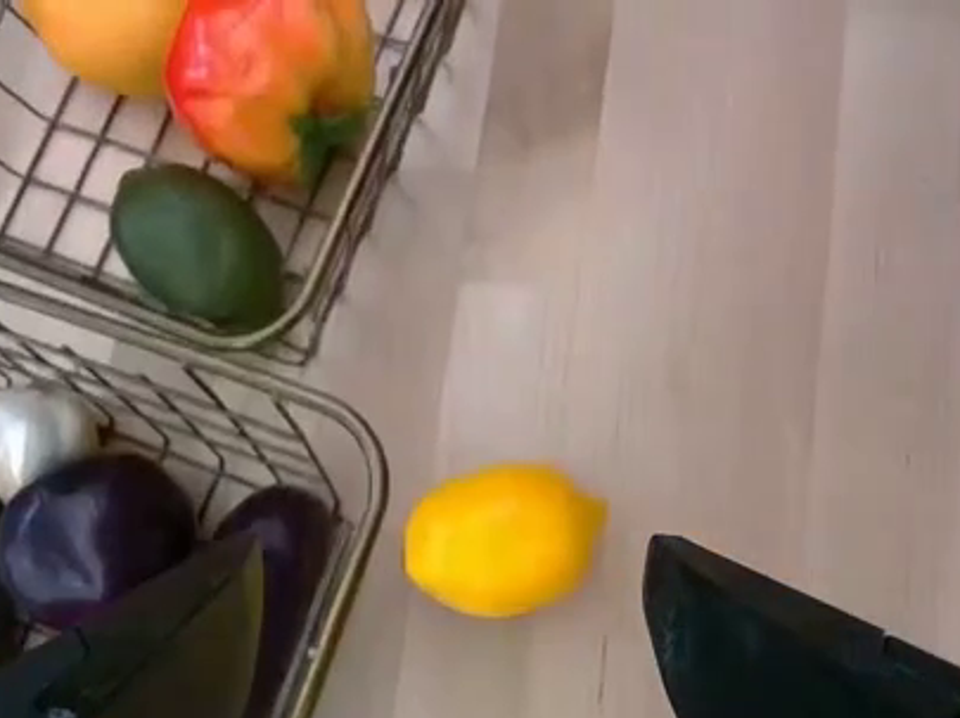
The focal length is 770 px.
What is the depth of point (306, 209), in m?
0.323
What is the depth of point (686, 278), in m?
0.302
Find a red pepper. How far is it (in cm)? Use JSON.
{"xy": [271, 58], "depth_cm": 25.9}
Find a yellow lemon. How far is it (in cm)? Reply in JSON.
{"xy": [503, 529], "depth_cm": 25.0}
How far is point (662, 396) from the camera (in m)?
0.297
